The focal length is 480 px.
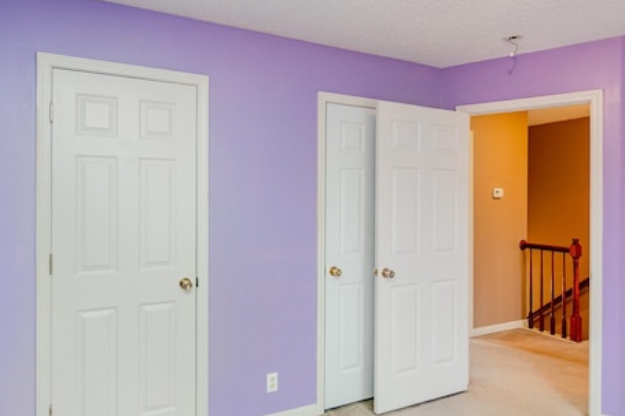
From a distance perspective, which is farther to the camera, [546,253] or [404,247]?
[546,253]

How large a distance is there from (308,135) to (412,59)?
3.46ft

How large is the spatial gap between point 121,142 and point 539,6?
2.26 metres

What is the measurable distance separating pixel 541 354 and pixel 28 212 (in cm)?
414

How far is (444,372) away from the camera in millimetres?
3343

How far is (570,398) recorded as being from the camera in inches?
130

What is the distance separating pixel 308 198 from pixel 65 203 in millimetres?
1371

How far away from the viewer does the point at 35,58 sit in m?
2.31

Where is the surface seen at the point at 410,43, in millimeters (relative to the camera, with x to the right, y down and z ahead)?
(628, -1058, 3093)

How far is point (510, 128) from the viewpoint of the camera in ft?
16.9

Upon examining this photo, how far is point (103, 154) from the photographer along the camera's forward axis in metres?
2.46

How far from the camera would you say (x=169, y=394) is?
262cm

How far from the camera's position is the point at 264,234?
9.53 feet

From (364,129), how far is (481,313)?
2743 mm

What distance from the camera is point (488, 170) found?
16.5 feet

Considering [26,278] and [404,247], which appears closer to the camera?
[26,278]

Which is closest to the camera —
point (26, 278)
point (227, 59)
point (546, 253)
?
point (26, 278)

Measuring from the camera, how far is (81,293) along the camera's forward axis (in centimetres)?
242

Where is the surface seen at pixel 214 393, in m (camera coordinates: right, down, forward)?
(-0.56, 1.06, 2.74)

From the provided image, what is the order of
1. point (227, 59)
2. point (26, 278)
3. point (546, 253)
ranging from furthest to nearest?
point (546, 253)
point (227, 59)
point (26, 278)

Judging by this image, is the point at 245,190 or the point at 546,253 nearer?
the point at 245,190

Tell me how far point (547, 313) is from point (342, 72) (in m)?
3.98

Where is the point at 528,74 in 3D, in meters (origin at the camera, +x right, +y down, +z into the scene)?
(1.46, -0.90, 3.25)
